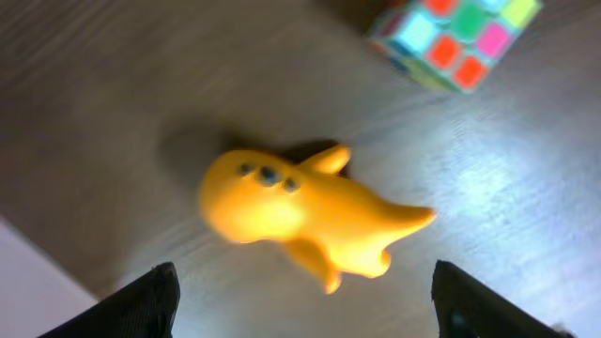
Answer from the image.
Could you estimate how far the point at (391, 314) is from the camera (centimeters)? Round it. 30 cm.
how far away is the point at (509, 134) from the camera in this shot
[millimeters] 247 mm.
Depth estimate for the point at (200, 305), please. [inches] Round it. 11 in.
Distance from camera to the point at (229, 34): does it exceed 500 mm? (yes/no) No.
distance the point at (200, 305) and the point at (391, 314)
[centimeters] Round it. 19 cm.
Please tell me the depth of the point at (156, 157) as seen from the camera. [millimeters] 230 mm.
